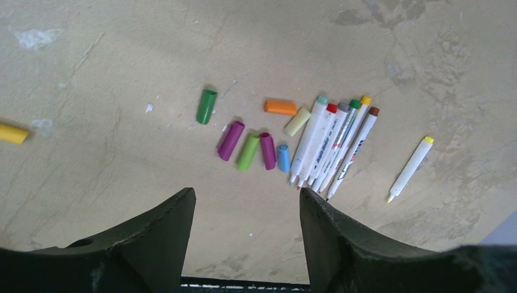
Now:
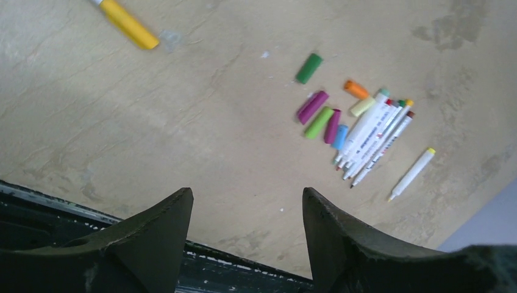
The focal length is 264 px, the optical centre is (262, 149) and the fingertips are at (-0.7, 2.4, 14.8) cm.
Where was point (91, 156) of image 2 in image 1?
[32, 232]
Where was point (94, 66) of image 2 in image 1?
out of view
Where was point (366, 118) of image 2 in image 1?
[309, 133]
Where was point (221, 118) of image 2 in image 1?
[135, 175]
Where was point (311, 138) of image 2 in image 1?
[245, 169]
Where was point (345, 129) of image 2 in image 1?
[284, 150]
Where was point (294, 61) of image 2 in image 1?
[186, 103]
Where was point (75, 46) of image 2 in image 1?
out of view
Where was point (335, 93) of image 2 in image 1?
[257, 118]
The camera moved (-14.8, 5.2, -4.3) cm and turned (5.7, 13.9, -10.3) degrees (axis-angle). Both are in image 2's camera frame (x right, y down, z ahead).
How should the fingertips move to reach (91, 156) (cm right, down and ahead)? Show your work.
Match in image 1: (32, 232)
Lens distortion: small
Corrected for the turn = (32, 232) rotated by (-5.7, -13.9, 10.3) degrees = (-148, 229)
Disparity in x = -148 − 91 = -239 px
Pixels from centre = -148 − 262 = -410 px
Depth = (focal length × move right − pixels from centre × move ahead) / disparity = (264 × (-14.8) − (-410) × (-4.3)) / (-239) = (-3907.2 − 1763) / (-239) = -5670.2 / (-239) = 23.7 cm
Right of the camera ≈ -15.5 cm
Down from the camera ≈ 0.7 cm
From the fingertips = (right, down, depth) − fingertips = (-15.5, 0.7, 23.7) − (-0.7, 2.4, 14.8) = (-14.8, -1.7, 8.9) cm
Between the fingers? no
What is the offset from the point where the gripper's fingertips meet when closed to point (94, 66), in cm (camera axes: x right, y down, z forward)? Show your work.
Match in image 1: out of view, so can't triangulate
Depth ≈ 20.1 cm
Right of the camera ≈ -13.0 cm
Down from the camera ≈ -6.4 cm
From the fingertips = (right, down, depth) − fingertips = (-13.0, -6.4, 20.1) − (-0.7, 2.4, 14.8) = (-12.3, -8.8, 5.3) cm
Between the fingers? no
